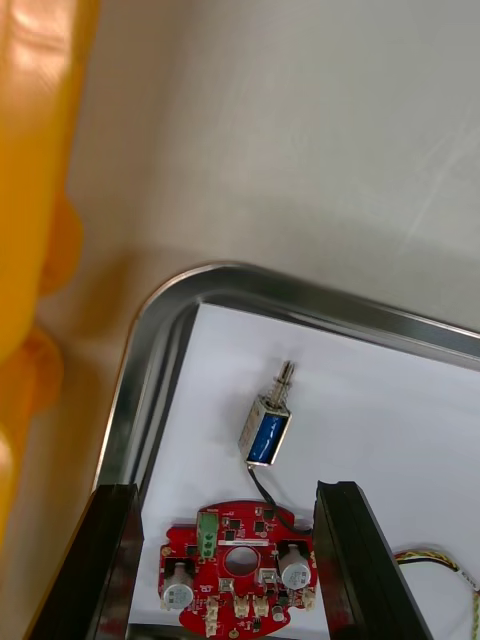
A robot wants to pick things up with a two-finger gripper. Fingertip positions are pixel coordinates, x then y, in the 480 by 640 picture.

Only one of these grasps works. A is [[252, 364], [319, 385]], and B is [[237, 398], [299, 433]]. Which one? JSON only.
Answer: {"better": "B", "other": "slips"}

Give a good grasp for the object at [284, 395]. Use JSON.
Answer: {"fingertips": [[231, 404], [303, 421]]}

